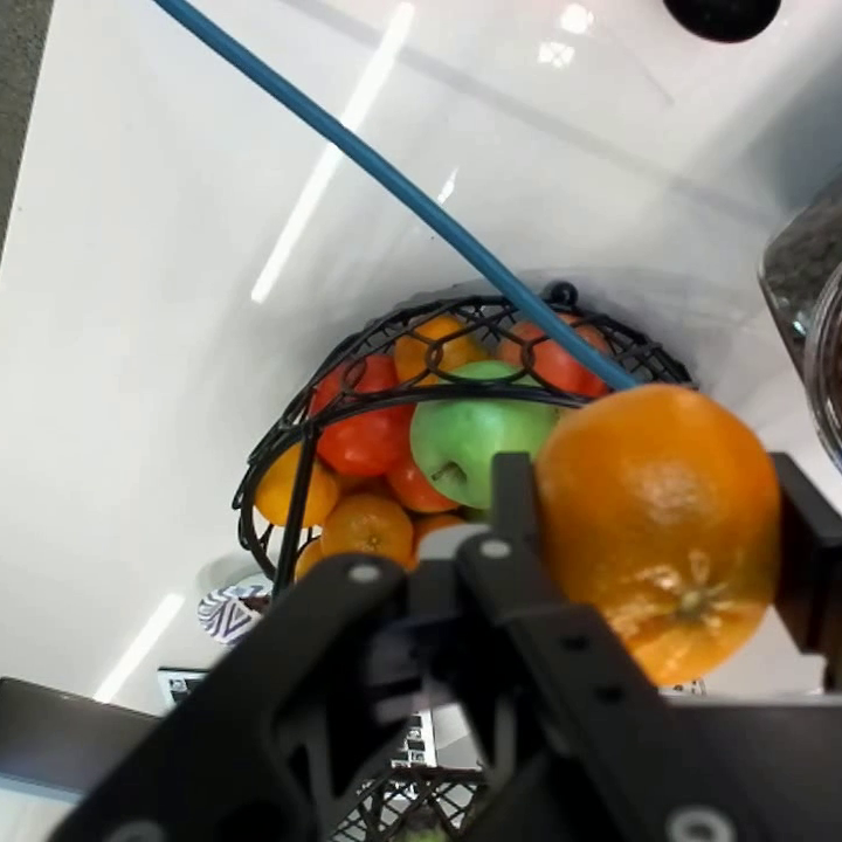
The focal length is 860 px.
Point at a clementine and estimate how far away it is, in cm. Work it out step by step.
Location: (657, 531)
Edges: (565, 418), (761, 617)
Span in the image = sqrt((761 - 565)^2 + (617 - 418)^2) = 279 px
Real span ≈ 5.0 cm
Distance from the camera = focal length * real span / span in the image = 860 * 5.0 / 279 = 15.4 cm
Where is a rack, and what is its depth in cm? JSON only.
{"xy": [356, 402], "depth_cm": 41.2}
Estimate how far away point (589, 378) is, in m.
0.419
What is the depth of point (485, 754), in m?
0.117
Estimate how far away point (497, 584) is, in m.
0.117
